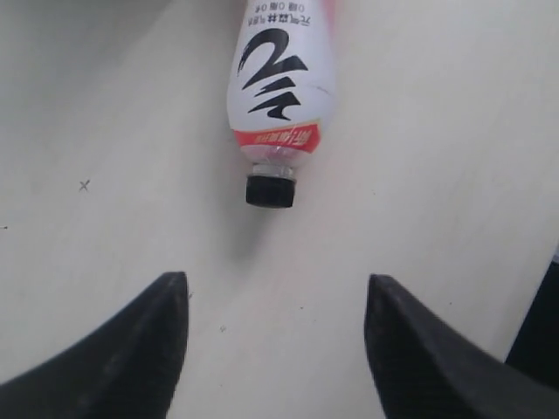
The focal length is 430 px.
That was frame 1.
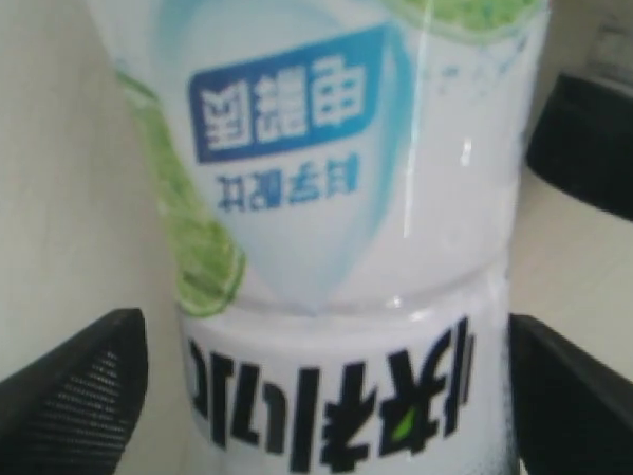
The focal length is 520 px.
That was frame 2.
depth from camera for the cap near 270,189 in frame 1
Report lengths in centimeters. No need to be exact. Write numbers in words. Twenty-six centimetres
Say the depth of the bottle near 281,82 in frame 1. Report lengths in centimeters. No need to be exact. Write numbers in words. Twenty-four centimetres
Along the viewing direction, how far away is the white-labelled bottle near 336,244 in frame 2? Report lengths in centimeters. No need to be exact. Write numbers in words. Six centimetres
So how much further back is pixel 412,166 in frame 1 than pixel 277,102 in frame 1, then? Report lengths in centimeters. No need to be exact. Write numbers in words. Seven centimetres
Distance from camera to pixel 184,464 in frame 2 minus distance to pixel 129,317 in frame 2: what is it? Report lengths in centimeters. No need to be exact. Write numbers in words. Six centimetres
